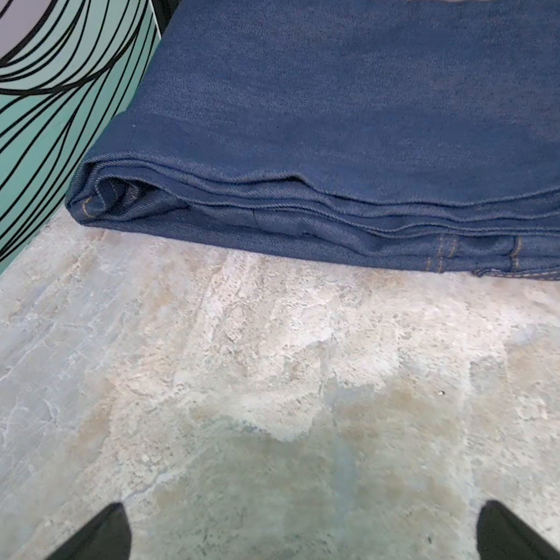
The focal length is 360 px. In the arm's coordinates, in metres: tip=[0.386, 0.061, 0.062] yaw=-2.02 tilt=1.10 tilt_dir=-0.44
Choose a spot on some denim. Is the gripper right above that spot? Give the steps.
Denim: pixel (365, 130)
Where the gripper would land: (303, 543)
Error right in the picture ≈ 0.047 m
Error up in the picture ≈ 0.226 m
Picture right, in the arm's axes = (cos(yaw), sin(yaw)) = (cos(-2.02), sin(-2.02)) = (-0.434, -0.901)
Picture up, in the arm's axes = (-sin(yaw), cos(yaw)) = (0.901, -0.434)
Move = error right · picture right + error up · picture up = 0.047 · (-0.434, -0.901) + 0.226 · (0.901, -0.434) = (0.183, -0.140) m
Target = tip + move = (0.386, 0.061) + (0.183, -0.140) = (0.569, -0.079) m
Length of the move = √(0.183² + (-0.140)²) = 0.230 m
Lined up (within 0.02 m)? 0.230 ≥ 0.02, so no
